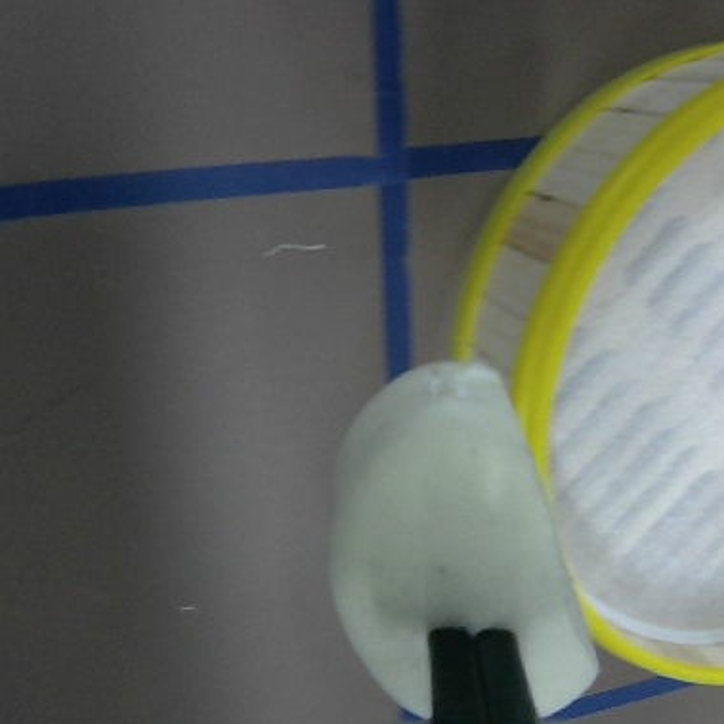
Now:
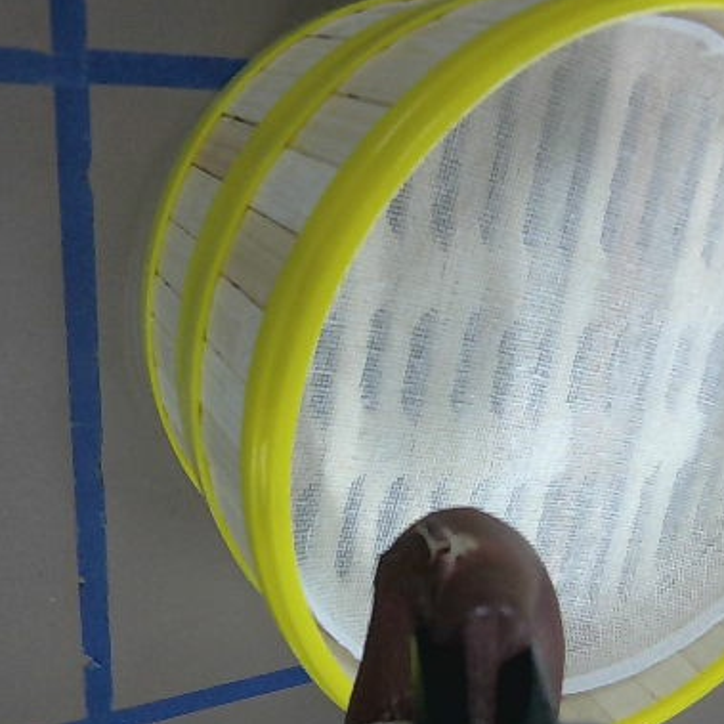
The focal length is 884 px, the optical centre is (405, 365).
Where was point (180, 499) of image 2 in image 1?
hidden
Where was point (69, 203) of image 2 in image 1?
[391, 288]
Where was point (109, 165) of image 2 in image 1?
[424, 250]
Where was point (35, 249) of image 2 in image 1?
[362, 332]
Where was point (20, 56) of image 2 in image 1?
[350, 163]
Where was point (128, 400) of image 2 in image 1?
hidden
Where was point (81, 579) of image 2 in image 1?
hidden
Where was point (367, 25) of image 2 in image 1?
[679, 104]
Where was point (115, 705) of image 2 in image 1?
out of view
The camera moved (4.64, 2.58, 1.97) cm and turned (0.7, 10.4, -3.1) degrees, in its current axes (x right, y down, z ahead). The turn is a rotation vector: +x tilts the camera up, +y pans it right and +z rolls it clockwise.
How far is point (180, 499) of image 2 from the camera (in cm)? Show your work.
In image 1: hidden, so can't triangulate
Depth ≈ 32.1 cm
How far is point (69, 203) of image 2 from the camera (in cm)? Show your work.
In image 1: (391, 288)
Lens distortion: small
Without the rotation = (391, 288) rotated by (-0.7, -10.4, 3.1) degrees = (232, 292)
Disparity in x = 232 − 69 = 163 px
Pixels from centre = 232 − 405 = -173 px
Depth = (focal length × move right − pixels from centre × move ahead) / disparity = (884 × 4.64 − (-173) × 1.97) / 163 = (4101.76 − (-340.81)) / 163 = 4442.57 / 163 = 27.3 cm
